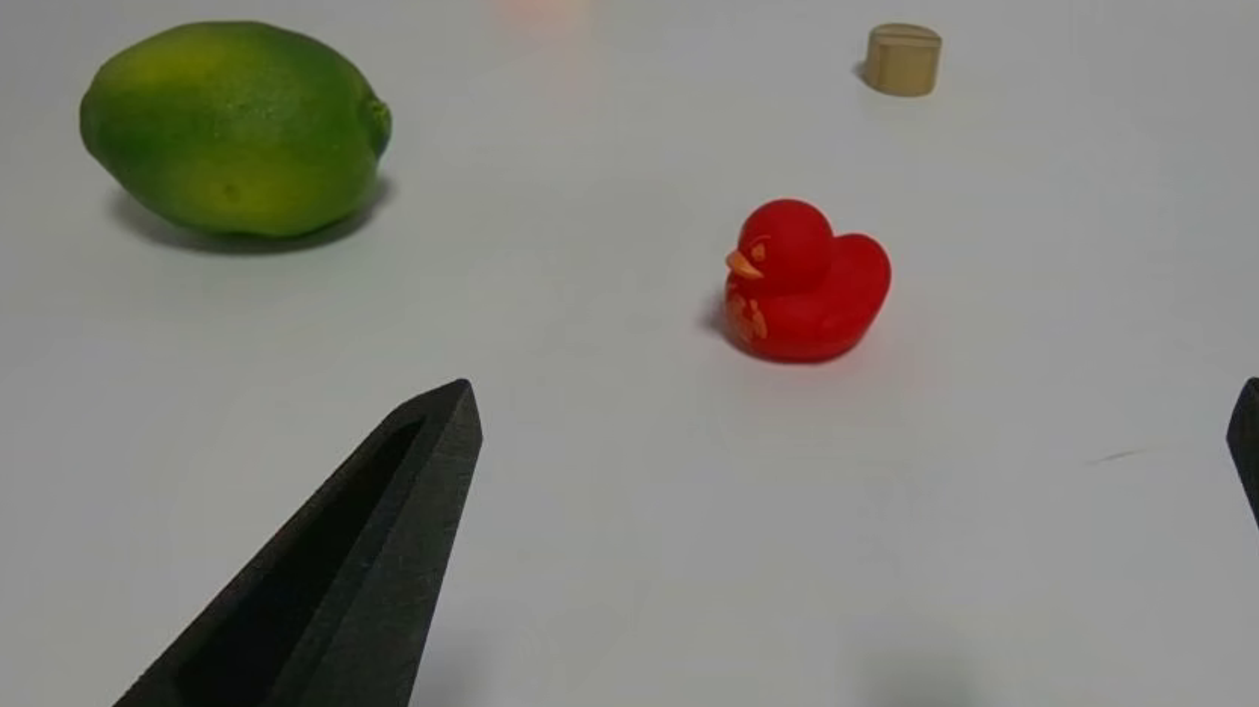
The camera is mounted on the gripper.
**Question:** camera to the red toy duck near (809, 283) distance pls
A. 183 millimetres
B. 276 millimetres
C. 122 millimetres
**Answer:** B

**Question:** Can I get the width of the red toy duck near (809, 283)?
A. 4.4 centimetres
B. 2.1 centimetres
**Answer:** A

